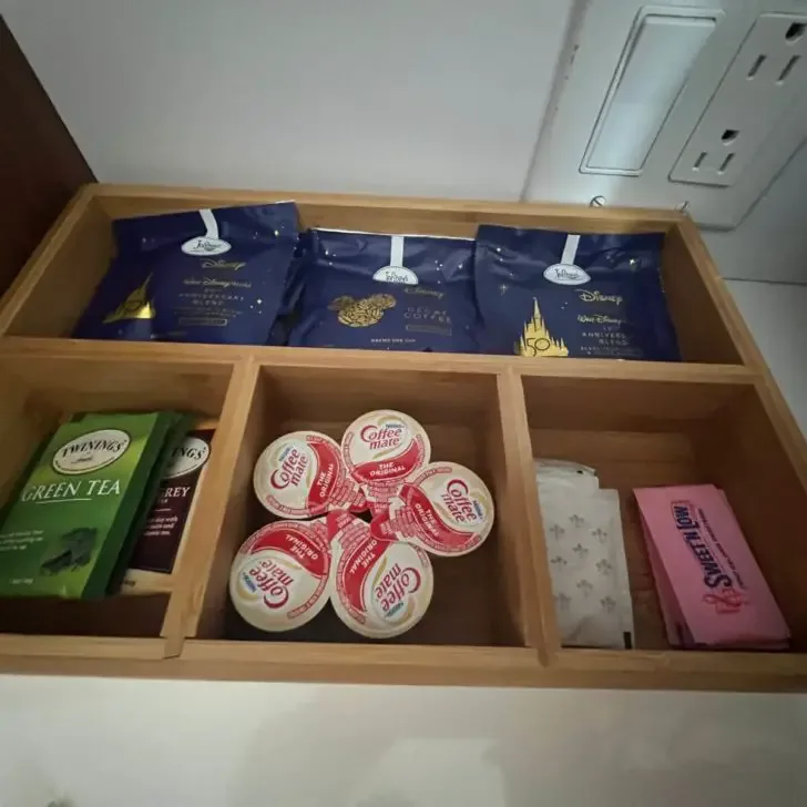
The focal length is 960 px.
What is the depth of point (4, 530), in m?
0.360
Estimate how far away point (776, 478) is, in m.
0.368
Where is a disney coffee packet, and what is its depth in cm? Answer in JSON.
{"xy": [197, 277], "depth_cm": 43.4}
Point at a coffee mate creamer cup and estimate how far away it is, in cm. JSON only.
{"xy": [377, 580], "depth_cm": 35.8}
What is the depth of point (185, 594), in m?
0.321
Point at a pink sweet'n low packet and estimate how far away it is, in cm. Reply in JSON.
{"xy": [707, 571], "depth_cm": 37.1}
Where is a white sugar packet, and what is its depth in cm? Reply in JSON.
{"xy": [585, 560], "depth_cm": 37.9}
